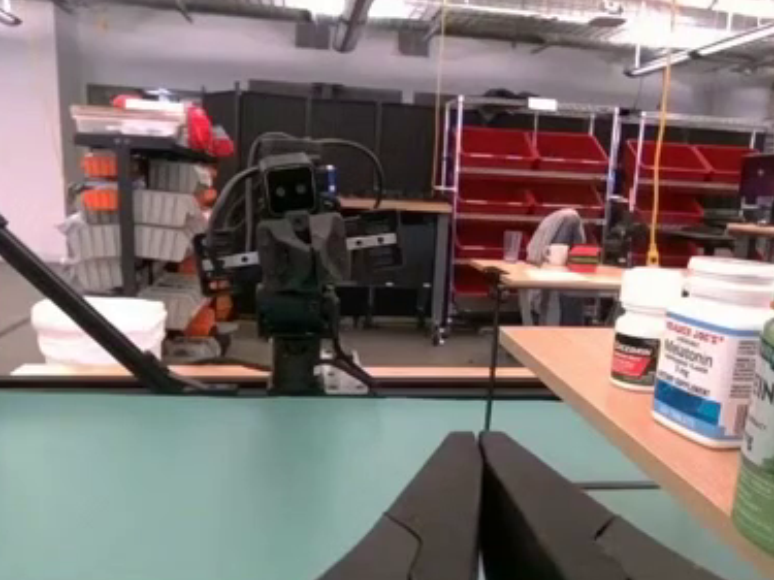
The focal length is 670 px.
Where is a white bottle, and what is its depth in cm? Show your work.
Location: (717, 320)
Endpoints: (687, 435), (737, 261)
Apparent size = √((737 − 687)² + (435 − 261)²) = 181 px
True size ≈ 8.3 cm
Depth = focal length × true size ÷ apparent size = 670 × 8.3 ÷ 181 = 30.7 cm
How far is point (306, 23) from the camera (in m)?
4.778
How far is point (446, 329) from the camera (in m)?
4.084
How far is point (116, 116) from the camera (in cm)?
248.6
